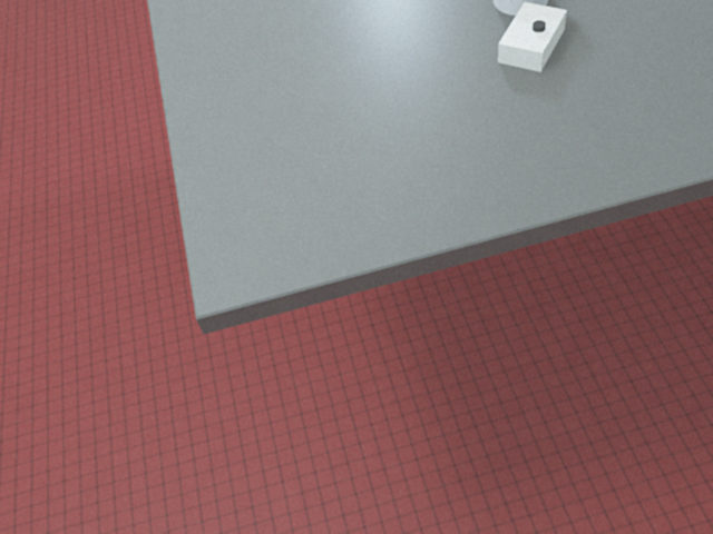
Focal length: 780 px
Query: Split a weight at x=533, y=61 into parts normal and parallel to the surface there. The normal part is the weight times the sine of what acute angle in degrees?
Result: 0
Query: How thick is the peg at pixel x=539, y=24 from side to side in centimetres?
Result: 1.5
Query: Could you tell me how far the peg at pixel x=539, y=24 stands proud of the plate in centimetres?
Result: 0.7
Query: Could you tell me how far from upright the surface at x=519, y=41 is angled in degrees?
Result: 89
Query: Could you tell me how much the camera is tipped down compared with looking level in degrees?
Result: 52
